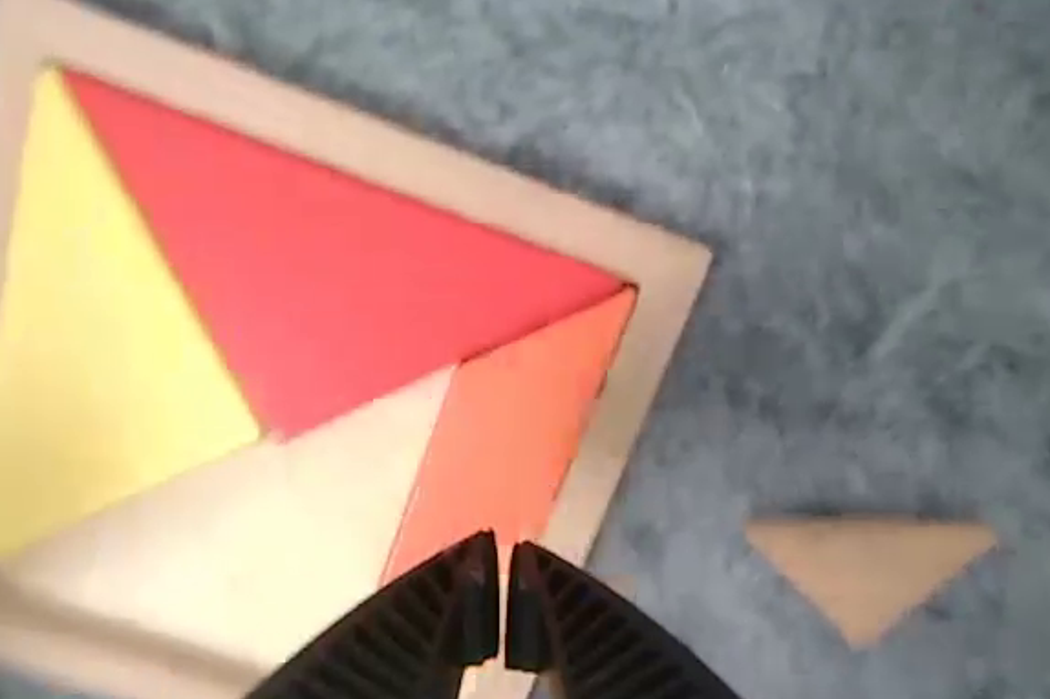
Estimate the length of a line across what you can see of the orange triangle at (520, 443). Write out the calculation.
Real span ≈ 2.6 cm
Edge pixels: (438, 412), (570, 462)
Span in the image = √((570 - 438)² + (462 - 412)²) = 141 px
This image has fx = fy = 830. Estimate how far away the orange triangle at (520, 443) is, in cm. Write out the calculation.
Distance = focal length · real span / span in the image = 830 · 2.6 / 141 = 15.3 cm
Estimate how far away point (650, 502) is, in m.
0.164
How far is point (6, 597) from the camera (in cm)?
16.4
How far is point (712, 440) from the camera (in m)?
0.160
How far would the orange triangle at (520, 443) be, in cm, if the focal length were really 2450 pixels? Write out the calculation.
Distance = focal length · real span / span in the image = 2450 · 2.6 / 141 = 45.2 cm
